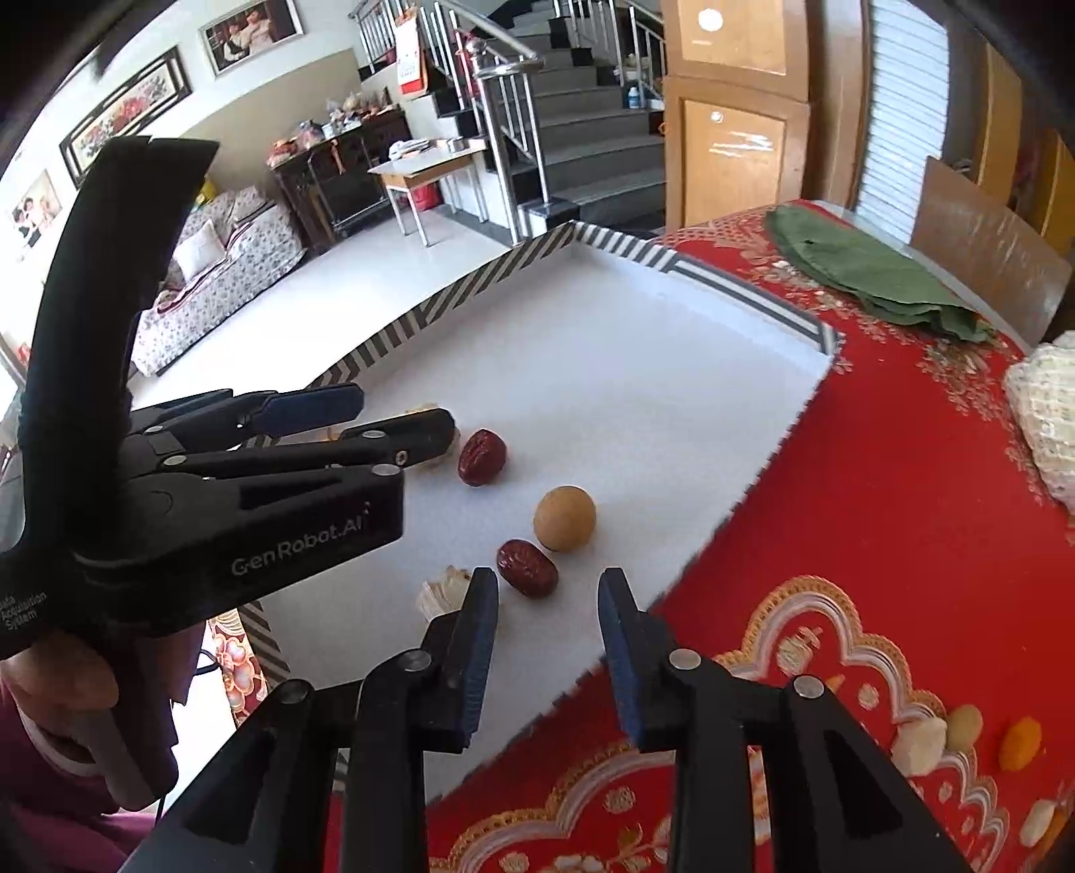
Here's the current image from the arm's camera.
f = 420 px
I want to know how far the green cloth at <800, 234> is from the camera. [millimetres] roughly 295 mm
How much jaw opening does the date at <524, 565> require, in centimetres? roughly 1.8 cm
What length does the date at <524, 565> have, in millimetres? roughly 28 mm
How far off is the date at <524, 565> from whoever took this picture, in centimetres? roughly 16.4 cm
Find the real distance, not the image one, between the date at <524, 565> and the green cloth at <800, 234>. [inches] roughly 15.8 in
